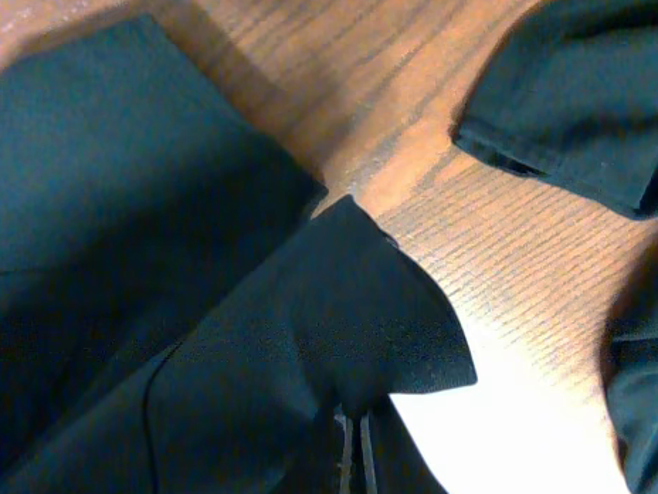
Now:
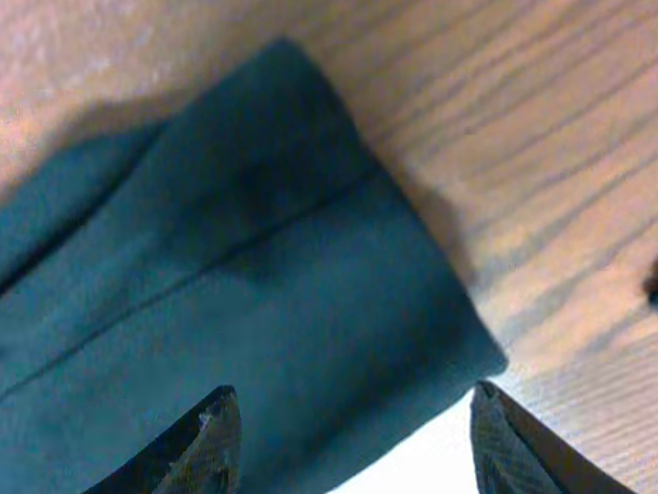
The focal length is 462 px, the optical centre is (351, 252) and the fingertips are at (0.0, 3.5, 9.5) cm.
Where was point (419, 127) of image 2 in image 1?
[259, 31]
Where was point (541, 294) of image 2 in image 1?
[374, 147]
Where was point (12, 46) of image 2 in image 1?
out of view
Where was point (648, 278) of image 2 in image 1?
[450, 125]
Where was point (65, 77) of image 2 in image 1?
[2, 25]
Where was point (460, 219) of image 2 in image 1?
[302, 97]
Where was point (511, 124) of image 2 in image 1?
[325, 20]
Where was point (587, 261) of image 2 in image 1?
[403, 118]
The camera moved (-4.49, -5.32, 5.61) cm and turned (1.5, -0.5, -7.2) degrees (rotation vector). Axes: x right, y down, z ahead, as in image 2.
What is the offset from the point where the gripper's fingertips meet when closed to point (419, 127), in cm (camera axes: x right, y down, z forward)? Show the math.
In image 1: (259, 31)
Lens distortion: small
With the camera's turn undone = (259, 31) rotated by (-1.5, 0.5, 7.2) degrees = (292, 37)
Shift in x = 292 - 419 = -127 px
Pixels from centre = 292 - 351 = -59 px
Depth = (focal length × move right - pixels from centre × move ahead) / shift = (462 × (-4.49) - (-59) × 5.61) / (-127) = (-2074.38 - (-330.99)) / (-127) = -1743.39 / (-127) = 13.7 cm
Right of the camera = (x - centre x) × depth / focal length = (419 - 351) × 13.7 / 462 = 2.0 cm
Down from the camera = (y - centre y) × depth / focal length = (127 - 252) × 13.7 / 462 = -3.7 cm
From the fingertips = (right, down, depth) - fingertips = (2.0, -3.7, 13.7) - (0.0, 3.5, 9.5) = (2.0, -7.2, 4.2) cm
Between the fingers? no
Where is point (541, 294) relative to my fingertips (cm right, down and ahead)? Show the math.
In image 1: (374, 147)
Lens distortion: small
With the camera's turn undone = (374, 147) rotated by (-1.5, 0.5, 7.2) degrees = (390, 163)
Shift in x = 390 - 541 = -151 px
Pixels from centre = 390 - 351 = 39 px
Depth = (focal length × move right - pixels from centre × move ahead) / shift = (462 × (-4.49) - 39 × 5.61) / (-151) = (-2074.38 - 218.79) / (-151) = -2293.17 / (-151) = 15.2 cm
Right of the camera = (x - centre x) × depth / focal length = (541 - 351) × 15.2 / 462 = 6.3 cm
Down from the camera = (y - centre y) × depth / focal length = (294 - 252) × 15.2 / 462 = 1.4 cm
From the fingertips = (right, down, depth) - fingertips = (6.3, 1.4, 15.2) - (0.0, 3.5, 9.5) = (6.3, -2.1, 5.7) cm
Between the fingers? no
